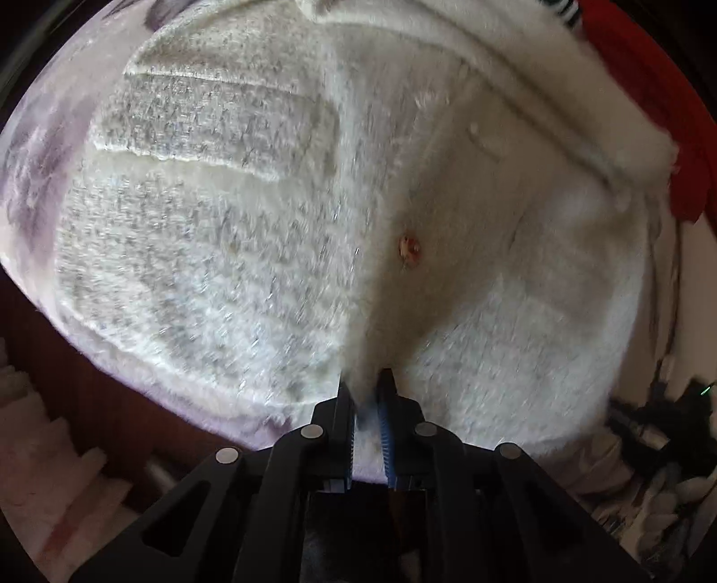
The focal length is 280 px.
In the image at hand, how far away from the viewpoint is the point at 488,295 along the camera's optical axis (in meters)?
0.128

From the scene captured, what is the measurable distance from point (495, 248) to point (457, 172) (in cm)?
4.1

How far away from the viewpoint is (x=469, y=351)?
0.439ft

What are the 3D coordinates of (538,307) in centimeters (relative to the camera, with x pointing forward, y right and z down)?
(13.1, 9.8, 0.2)

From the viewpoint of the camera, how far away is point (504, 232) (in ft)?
0.395

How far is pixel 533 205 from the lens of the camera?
0.115 m

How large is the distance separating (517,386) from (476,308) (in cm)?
6.2

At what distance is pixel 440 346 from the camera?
0.428 feet

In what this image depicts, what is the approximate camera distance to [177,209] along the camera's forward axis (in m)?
0.102

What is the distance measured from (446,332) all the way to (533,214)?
0.077 m

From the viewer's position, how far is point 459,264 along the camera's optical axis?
0.123m

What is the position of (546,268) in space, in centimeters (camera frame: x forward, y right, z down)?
(12.5, 10.0, -1.9)

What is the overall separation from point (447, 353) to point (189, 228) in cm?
13.7

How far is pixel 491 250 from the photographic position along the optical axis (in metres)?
0.123

